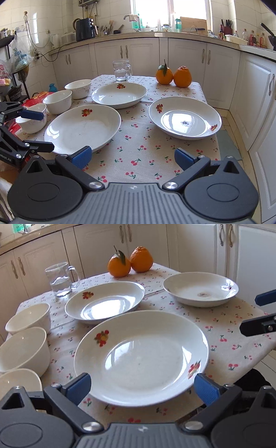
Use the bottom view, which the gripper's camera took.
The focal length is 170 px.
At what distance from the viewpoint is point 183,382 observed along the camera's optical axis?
19.5 centimetres

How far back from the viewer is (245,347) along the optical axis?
239mm

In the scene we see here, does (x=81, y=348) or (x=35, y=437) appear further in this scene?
(x=81, y=348)

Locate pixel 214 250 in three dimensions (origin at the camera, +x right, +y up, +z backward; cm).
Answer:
(48.5, 54.9, -94.5)

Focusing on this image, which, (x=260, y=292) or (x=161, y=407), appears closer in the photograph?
(x=161, y=407)

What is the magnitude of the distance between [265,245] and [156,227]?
905 millimetres

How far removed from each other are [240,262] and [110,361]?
961mm

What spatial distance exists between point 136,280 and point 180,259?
3.198 ft

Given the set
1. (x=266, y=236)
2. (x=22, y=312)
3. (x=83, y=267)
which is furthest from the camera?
(x=83, y=267)

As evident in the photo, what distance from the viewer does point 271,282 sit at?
68.4 cm

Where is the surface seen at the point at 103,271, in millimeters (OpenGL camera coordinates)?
(-269, 494, -1259)

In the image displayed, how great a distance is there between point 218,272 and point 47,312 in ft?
3.470

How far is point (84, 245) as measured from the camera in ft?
3.556

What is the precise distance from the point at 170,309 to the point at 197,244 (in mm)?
975

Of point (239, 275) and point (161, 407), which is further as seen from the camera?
point (239, 275)

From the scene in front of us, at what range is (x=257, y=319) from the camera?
151 millimetres

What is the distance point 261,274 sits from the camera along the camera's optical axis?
0.723 metres

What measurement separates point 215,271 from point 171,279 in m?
0.794

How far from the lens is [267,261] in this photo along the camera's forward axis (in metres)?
0.651

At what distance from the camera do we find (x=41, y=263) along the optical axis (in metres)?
1.007

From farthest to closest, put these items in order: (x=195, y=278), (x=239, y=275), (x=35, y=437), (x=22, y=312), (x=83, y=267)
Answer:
(x=83, y=267) → (x=239, y=275) → (x=195, y=278) → (x=22, y=312) → (x=35, y=437)

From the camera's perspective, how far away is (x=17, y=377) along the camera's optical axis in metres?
0.184

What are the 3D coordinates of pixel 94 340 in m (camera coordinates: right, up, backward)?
(-0.068, -0.007, -0.269)
